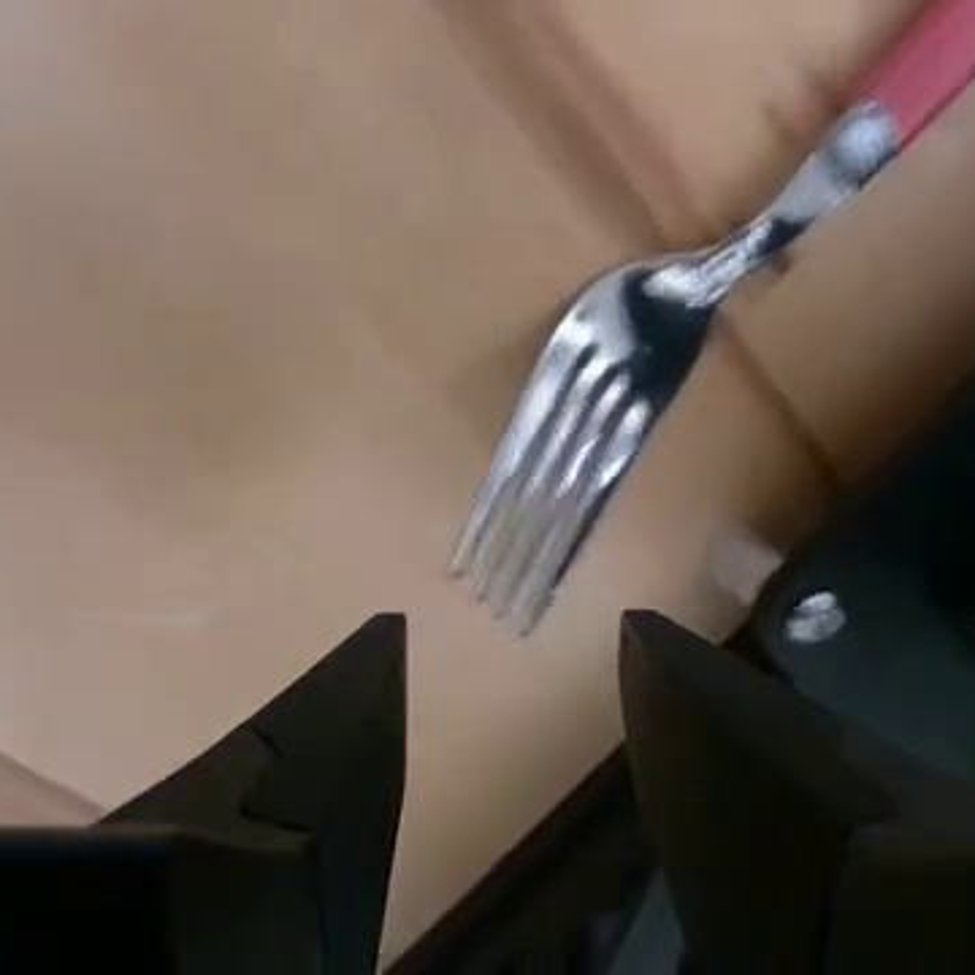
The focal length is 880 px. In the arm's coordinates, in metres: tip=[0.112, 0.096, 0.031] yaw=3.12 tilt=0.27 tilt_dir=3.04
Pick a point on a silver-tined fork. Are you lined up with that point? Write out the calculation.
Silver-tined fork: at (637, 323)
Where the gripper would land: (436, 508)
Offset right in the picture ≈ 0.035 m
Offset up in the picture ≈ 0.030 m
Picture right, in the arm's axes = (cos(yaw), sin(yaw)) = (cos(3.12), sin(3.12)) = (-1.000, 0.022)
Picture up, in the arm's axes = (-sin(yaw), cos(yaw)) = (-0.022, -1.000)
Move = offset right × picture right + offset up × picture up = 0.035 × (-1.000, 0.022) + 0.030 × (-0.022, -1.000) = (-0.036, -0.029) m
Goal = tip + move = (0.112, 0.096) + (-0.036, -0.029) = (0.076, 0.067) m
Distance to move = √((-0.036)² + (-0.029)²) = 0.046 m
Lined up (within 0.02 m)? 0.046 ≥ 0.02, so no
